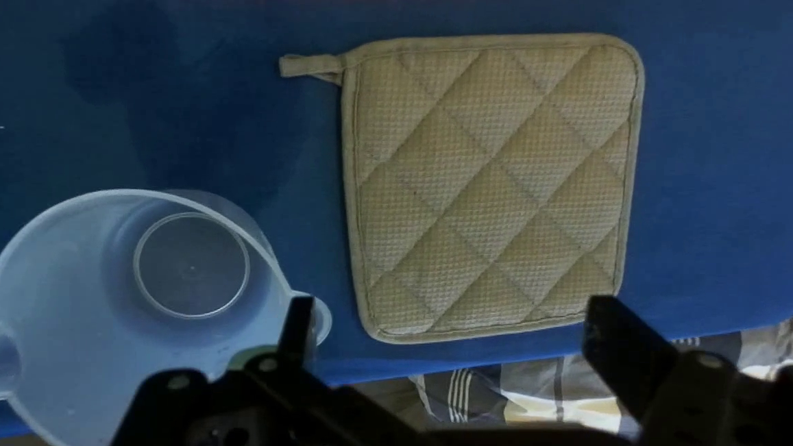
Question: Would the potholder at (493, 118) make it through a 40 centimeters-wide passage?
Answer: Yes

Question: What distance is the potholder at (493, 118) from the camera at?
Answer: About 34 centimeters

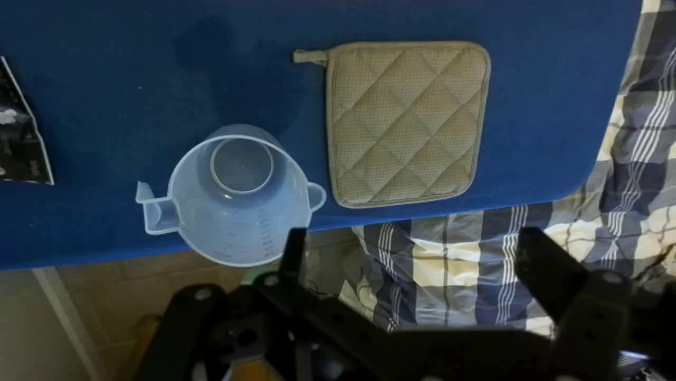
Question: What distance is the potholder at (407, 88) from the camera at?
Answer: About 47 centimeters

